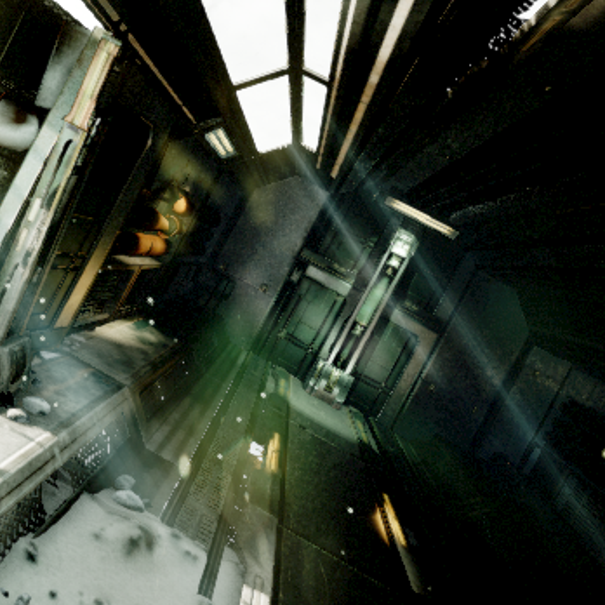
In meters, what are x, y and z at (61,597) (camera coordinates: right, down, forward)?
(-1.35, 1.62, 3.18)

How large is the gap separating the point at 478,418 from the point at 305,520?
7.78 m

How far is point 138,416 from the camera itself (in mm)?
5673

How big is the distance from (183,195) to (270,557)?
194 inches

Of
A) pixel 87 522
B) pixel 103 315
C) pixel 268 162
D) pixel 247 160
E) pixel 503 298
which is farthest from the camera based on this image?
pixel 503 298

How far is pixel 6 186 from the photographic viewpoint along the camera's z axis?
13.6 feet

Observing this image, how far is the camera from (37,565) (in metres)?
3.24

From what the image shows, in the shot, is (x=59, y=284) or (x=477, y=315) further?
(x=477, y=315)

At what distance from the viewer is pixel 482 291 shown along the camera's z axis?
12691 millimetres

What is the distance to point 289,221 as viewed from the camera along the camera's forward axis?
12519 mm

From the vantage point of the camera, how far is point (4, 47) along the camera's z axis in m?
3.50

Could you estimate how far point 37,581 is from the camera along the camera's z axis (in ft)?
10.4

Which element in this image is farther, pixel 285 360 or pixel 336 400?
pixel 285 360

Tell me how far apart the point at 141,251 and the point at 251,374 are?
4408 millimetres

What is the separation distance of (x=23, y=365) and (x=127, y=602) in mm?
1781

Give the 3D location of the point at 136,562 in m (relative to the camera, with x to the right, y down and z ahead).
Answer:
(-1.13, 1.72, 3.86)

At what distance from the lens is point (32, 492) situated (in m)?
3.74

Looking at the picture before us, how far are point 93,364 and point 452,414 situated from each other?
9229 millimetres

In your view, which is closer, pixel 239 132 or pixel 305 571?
pixel 305 571

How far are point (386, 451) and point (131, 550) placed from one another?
24.5ft

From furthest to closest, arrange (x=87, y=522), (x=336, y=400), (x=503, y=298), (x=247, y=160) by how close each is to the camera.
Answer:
(x=503, y=298), (x=336, y=400), (x=247, y=160), (x=87, y=522)

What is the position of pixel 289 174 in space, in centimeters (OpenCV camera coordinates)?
(-32, -283, 1196)

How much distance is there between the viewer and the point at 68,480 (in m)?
4.26
